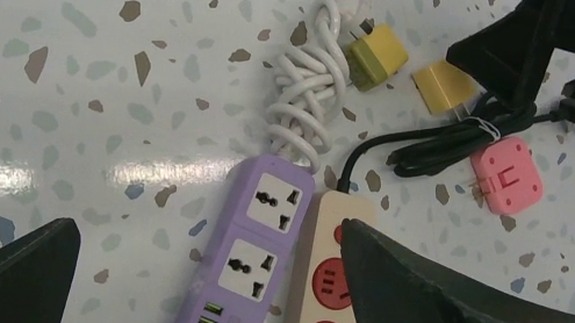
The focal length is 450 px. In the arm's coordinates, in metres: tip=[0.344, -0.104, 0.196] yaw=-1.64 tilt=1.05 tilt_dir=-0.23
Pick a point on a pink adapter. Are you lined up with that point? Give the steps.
Pink adapter: at (510, 182)
Where the gripper would land, going straight down: (147, 232)
Error right in the picture ~ 0.321 m
Error up in the picture ~ 0.044 m
Picture right, in the arm's axes = (cos(yaw), sin(yaw)) = (cos(-1.64), sin(-1.64)) = (-0.069, -0.998)
Picture up, in the arm's axes = (-sin(yaw), cos(yaw)) = (0.998, -0.069)
Move = error right * picture right + error up * picture up = 0.321 * (-0.069, -0.998) + 0.044 * (0.998, -0.069) = (0.022, -0.323) m
New position = tip + move = (0.344, -0.104) + (0.022, -0.323) = (0.366, -0.427) m
Length of the move = sqrt(0.022**2 + (-0.323)**2) = 0.324 m
Lined up (within 0.02 m)? 0.324 >= 0.02, so no
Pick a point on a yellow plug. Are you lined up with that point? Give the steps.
Yellow plug: at (376, 55)
Where the gripper would land, going straight down: (147, 232)
Error right in the picture ~ 0.176 m
Error up in the picture ~ 0.144 m
Picture right, in the arm's axes = (cos(yaw), sin(yaw)) = (cos(-1.64), sin(-1.64)) = (-0.069, -0.998)
Picture up, in the arm's axes = (-sin(yaw), cos(yaw)) = (0.998, -0.069)
Move = error right * picture right + error up * picture up = 0.176 * (-0.069, -0.998) + 0.144 * (0.998, -0.069) = (0.132, -0.186) m
New position = tip + move = (0.344, -0.104) + (0.132, -0.186) = (0.476, -0.290) m
Length of the move = sqrt(0.132**2 + (-0.186)**2) = 0.228 m
Lined up (within 0.02 m)? 0.228 >= 0.02, so no
